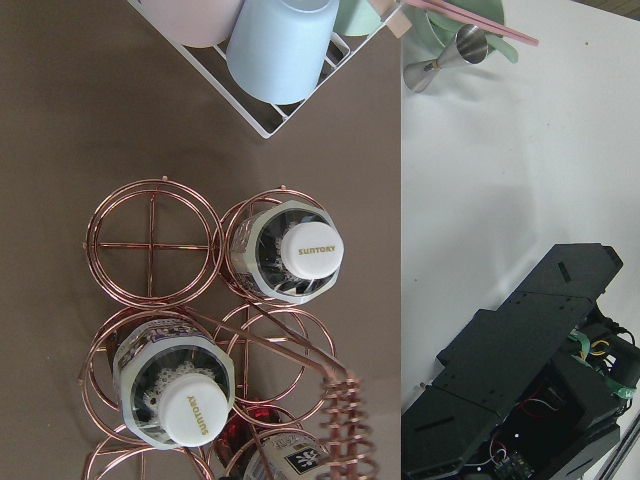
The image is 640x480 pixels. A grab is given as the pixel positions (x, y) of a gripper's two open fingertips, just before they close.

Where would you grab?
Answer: [[444, 27], [470, 78]]

